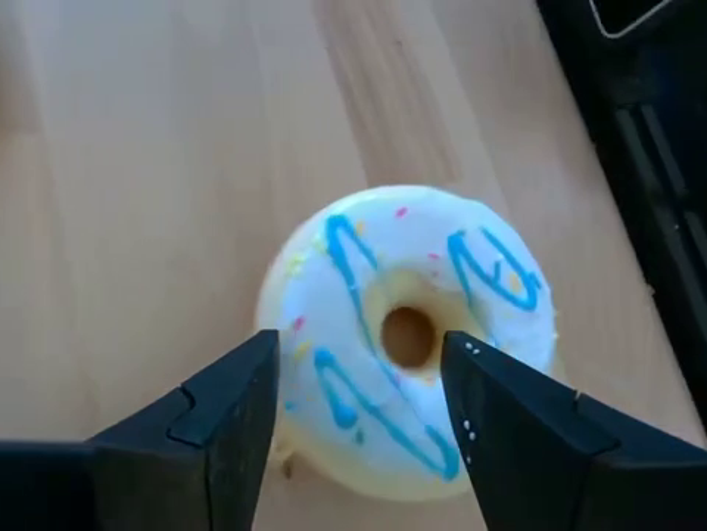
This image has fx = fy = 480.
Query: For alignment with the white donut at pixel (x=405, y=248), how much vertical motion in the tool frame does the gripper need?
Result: Up by 2.1 centimeters.
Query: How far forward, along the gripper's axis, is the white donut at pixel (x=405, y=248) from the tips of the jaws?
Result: 1.3 centimeters.
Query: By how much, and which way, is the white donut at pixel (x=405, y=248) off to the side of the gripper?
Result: Right by 1.3 centimeters.
